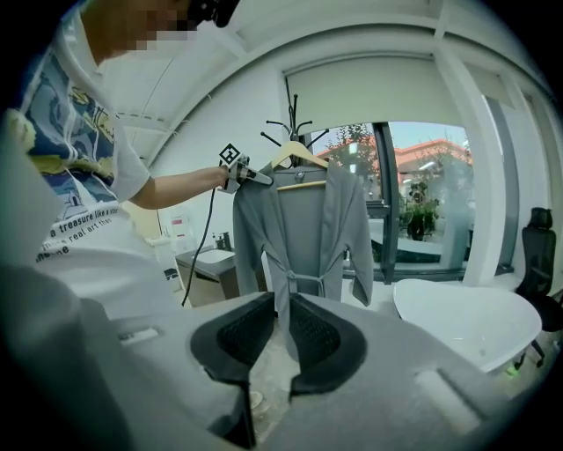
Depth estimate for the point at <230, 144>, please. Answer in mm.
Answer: The point at <230, 144> sits about 361mm away.
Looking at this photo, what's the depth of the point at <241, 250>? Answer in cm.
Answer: I'd estimate 47.1cm.
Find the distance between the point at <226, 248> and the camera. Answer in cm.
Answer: That's 126.7cm.
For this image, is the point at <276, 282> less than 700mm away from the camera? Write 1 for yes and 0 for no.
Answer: 1
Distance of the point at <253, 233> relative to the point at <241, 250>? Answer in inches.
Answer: Around 3.2in.
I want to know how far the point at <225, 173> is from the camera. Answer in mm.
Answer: I'd estimate 396mm.
